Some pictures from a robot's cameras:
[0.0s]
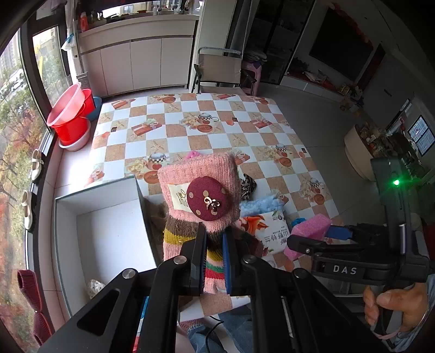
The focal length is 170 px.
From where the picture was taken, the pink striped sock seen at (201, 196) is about 10 cm away.
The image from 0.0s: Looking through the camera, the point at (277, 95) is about 192 cm away.
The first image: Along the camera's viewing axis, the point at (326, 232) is 20 cm out.
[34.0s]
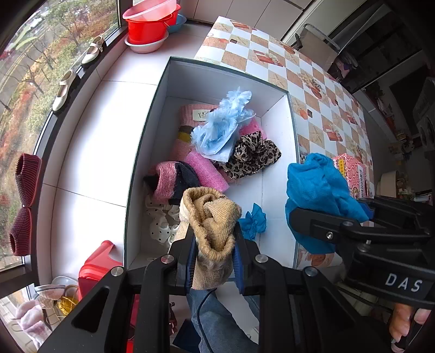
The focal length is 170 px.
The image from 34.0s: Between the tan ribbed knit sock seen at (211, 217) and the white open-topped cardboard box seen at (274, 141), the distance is 22 cm.
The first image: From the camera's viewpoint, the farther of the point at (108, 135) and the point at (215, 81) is the point at (215, 81).
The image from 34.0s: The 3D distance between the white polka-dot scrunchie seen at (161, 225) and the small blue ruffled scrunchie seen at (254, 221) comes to 14 cm.
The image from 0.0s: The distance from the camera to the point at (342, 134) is 188 cm.
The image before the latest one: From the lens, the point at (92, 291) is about 22 cm away.
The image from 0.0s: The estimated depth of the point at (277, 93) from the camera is 197 cm.
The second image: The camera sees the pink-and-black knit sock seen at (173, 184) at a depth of 19 cm.
